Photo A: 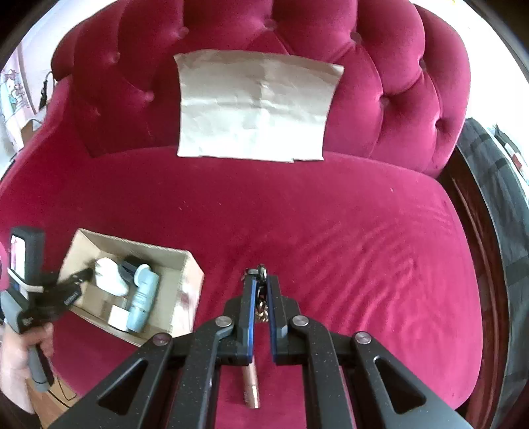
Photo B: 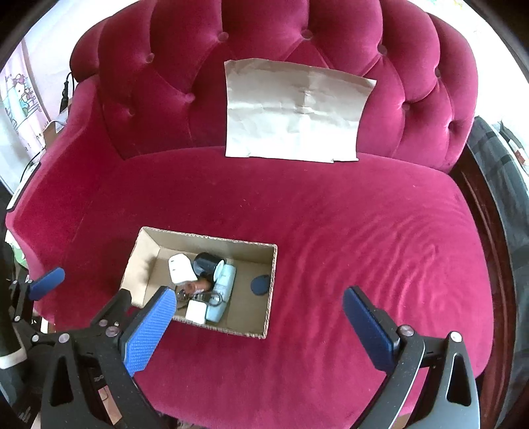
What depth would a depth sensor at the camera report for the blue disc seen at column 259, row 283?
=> Roughly 29.2 centimeters.
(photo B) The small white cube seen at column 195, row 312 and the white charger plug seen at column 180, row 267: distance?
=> Roughly 6.5 centimeters.
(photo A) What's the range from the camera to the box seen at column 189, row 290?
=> Roughly 21.7 centimeters.
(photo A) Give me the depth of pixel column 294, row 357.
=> Roughly 6.5 centimeters.
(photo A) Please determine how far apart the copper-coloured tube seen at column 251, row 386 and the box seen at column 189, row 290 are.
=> Roughly 14.0 centimeters.
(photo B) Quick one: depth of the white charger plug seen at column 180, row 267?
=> Roughly 26.1 centimeters.
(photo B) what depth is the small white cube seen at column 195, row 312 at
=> Roughly 25.2 centimeters.
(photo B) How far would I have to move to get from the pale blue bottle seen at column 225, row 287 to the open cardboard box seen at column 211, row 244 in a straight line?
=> Roughly 6.4 centimeters.
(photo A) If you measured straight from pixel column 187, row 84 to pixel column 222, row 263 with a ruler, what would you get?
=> Roughly 35.2 centimeters.
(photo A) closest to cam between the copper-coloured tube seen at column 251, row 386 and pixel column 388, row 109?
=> The copper-coloured tube seen at column 251, row 386.
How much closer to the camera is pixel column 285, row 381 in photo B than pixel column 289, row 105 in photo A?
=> 11.9 centimeters.
